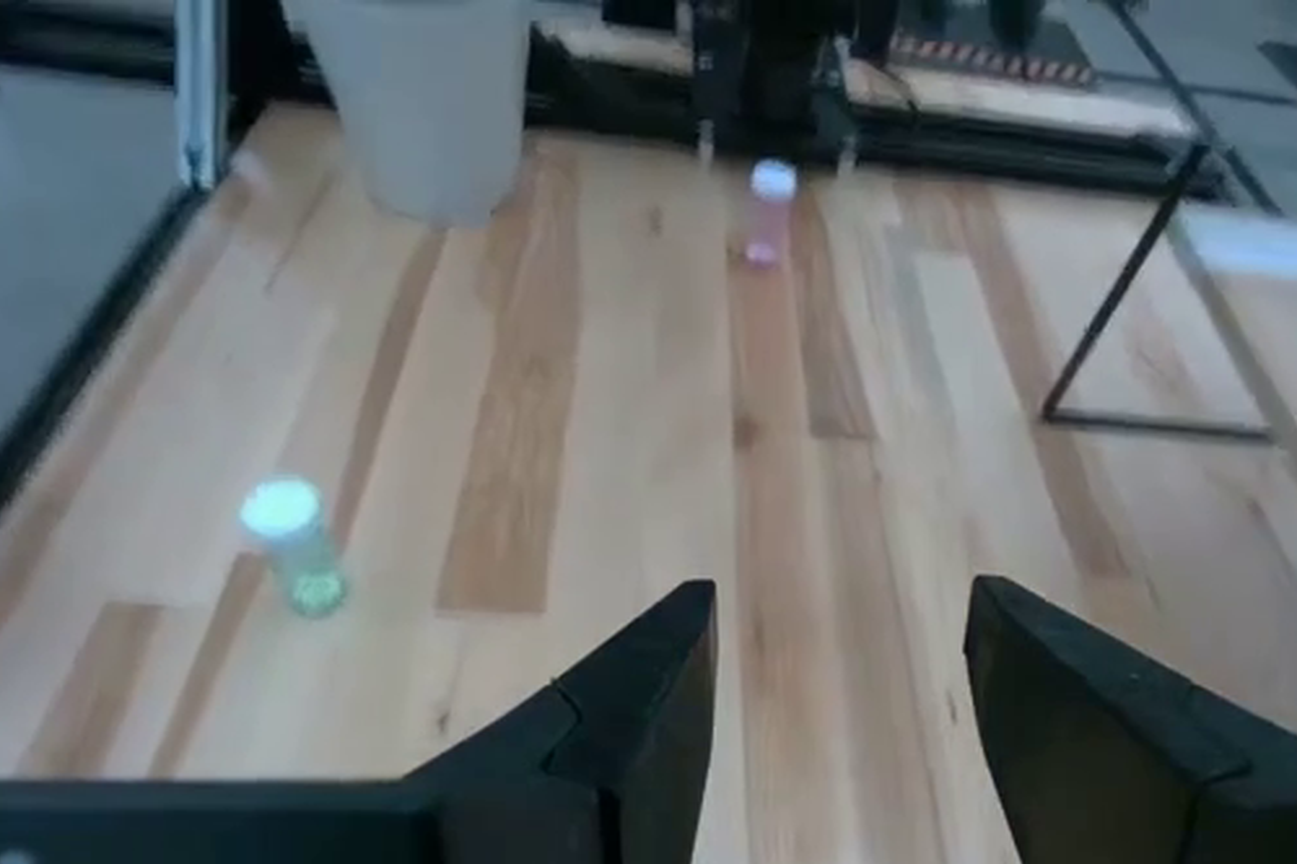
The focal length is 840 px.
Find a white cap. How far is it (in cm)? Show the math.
Location: (284, 507)
Edges: (242, 508), (317, 508)
Span in pixels = 317 − 242 = 75 px
Actual span ≈ 2.6 cm
Depth = focal length × actual span ÷ span in pixels = 840 × 2.6 ÷ 75 = 29.1 cm
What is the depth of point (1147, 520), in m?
0.463
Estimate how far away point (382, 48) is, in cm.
43.4
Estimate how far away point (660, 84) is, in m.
0.663
